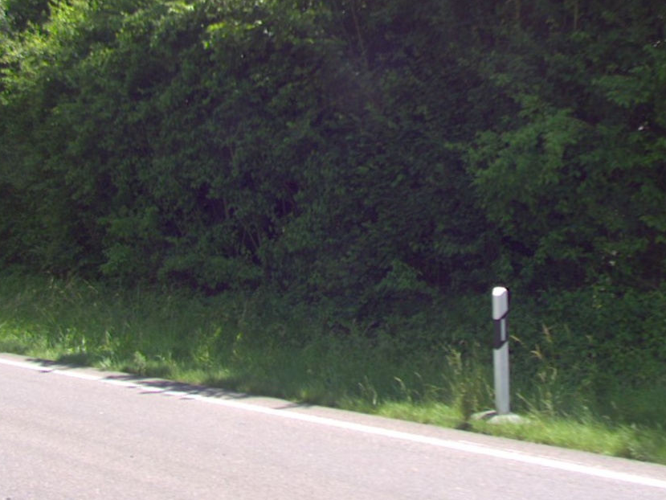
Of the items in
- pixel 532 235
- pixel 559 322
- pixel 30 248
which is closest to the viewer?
pixel 559 322

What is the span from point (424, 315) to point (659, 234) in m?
3.31

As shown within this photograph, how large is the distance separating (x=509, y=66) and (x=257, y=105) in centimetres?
492

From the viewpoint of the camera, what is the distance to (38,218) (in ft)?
62.9

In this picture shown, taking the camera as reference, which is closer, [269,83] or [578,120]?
[578,120]

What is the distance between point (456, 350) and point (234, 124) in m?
6.60

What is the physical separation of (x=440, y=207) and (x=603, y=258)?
238cm

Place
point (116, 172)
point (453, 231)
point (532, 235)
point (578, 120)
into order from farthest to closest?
point (116, 172) → point (453, 231) → point (532, 235) → point (578, 120)

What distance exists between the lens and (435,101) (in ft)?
39.4

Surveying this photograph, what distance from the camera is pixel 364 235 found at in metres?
12.9

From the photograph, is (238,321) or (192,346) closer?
(192,346)

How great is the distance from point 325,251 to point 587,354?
16.1 ft

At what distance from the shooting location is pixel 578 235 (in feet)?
35.5

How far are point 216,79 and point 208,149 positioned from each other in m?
1.36

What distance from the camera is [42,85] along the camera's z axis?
58.1 feet

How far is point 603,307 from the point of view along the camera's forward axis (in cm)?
1025

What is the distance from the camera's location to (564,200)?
1097cm

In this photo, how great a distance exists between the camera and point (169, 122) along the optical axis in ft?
49.7

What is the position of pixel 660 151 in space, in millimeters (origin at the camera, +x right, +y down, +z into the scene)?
(3964, -1168, 9889)

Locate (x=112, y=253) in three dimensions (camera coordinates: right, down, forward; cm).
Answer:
(-496, 8, 1778)

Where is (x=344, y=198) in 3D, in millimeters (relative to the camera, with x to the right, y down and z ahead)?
(176, -806, 12851)

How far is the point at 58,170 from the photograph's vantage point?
1723 centimetres
